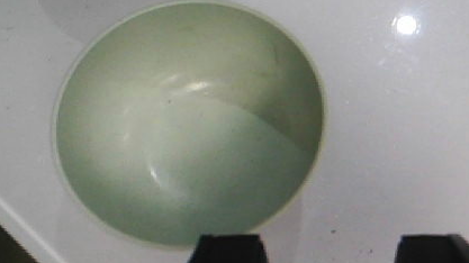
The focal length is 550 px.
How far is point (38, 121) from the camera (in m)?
0.335
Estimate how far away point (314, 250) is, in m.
0.312
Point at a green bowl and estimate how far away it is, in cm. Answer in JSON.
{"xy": [190, 110], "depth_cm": 32.2}
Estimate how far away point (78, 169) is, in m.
0.271
